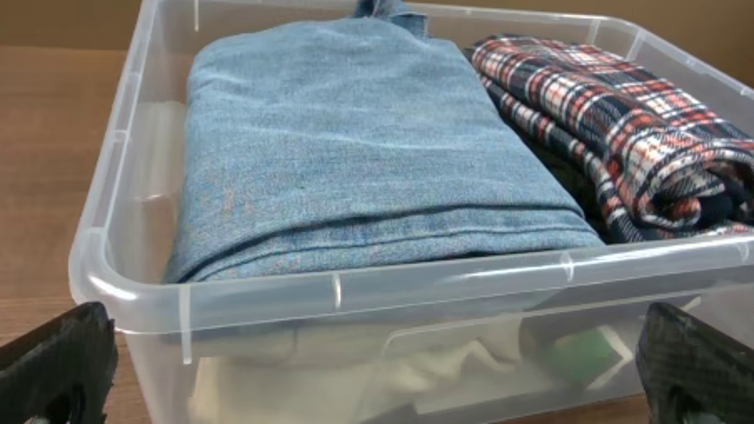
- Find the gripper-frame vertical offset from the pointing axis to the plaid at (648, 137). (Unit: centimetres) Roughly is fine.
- 4 centimetres down
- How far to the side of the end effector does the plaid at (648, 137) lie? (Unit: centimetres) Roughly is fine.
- 13 centimetres right
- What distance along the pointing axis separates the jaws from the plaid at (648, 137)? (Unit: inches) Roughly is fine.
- 6 inches
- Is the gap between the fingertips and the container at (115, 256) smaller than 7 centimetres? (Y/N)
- N
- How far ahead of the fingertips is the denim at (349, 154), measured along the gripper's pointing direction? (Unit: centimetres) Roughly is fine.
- 14 centimetres
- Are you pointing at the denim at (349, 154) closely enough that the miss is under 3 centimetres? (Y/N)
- N
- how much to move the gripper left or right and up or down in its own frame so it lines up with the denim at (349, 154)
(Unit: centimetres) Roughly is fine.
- 1 centimetre left and 4 centimetres down
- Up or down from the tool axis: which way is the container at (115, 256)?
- down
